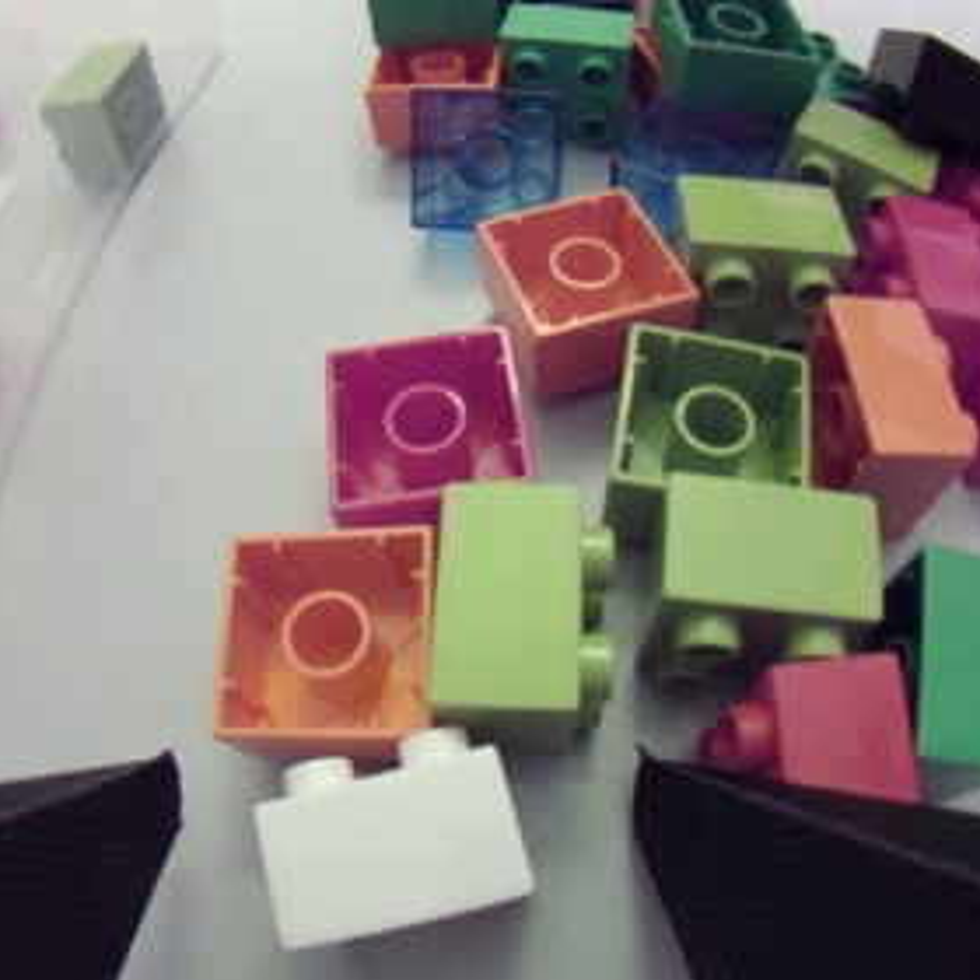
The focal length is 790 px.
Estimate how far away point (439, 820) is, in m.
0.093
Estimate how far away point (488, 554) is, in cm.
10.4
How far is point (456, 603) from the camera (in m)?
0.102
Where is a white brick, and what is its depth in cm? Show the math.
Position in the image: (393, 845)
Edge pixels: (264, 867), (512, 805)
Size in pixels = √((512 − 264)² + (867 − 805)²) = 256 px
True size ≈ 3.2 cm
Depth = focal length × true size ÷ size in pixels = 790 × 3.2 ÷ 256 = 9.9 cm
